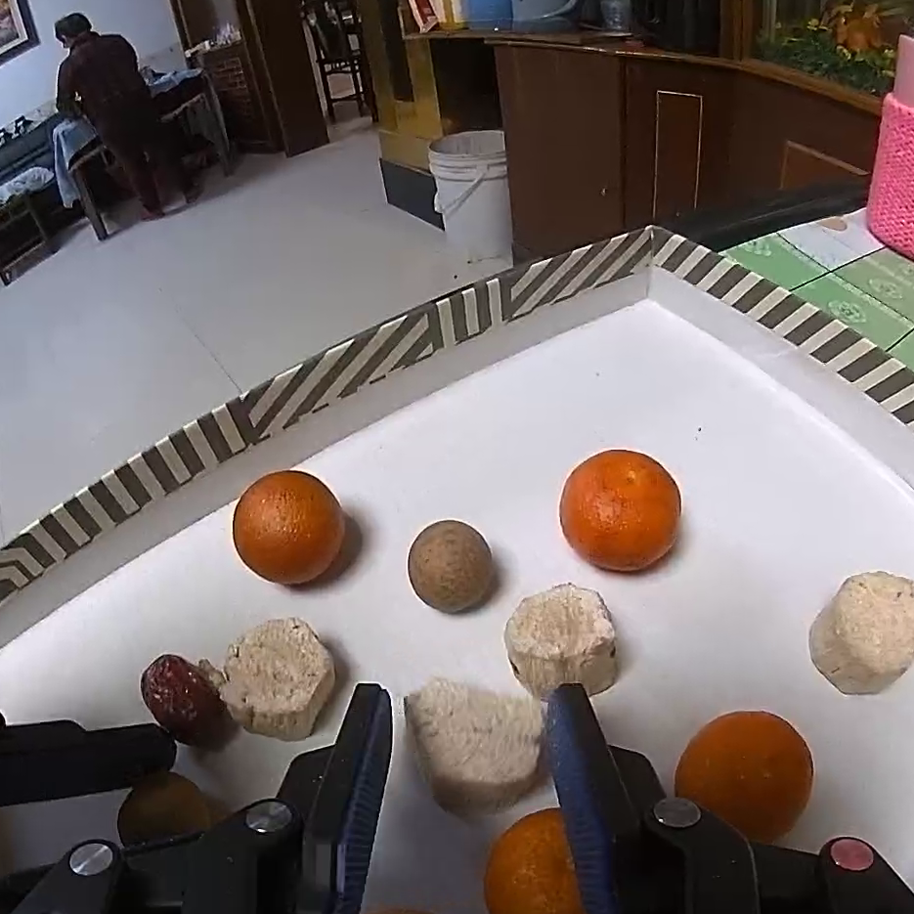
Question: Copying the photo's arrangement of the tan crumbly block at pixel 867,635 and the orange at pixel 618,499 onto a shelf, which side would the tan crumbly block at pixel 867,635 occupy, right or left?
Answer: right

Question: In a left-right flipped copy of this picture, which side would the orange at pixel 618,499 be on relative to the tan crumbly block at pixel 867,635, left or right?
Answer: right

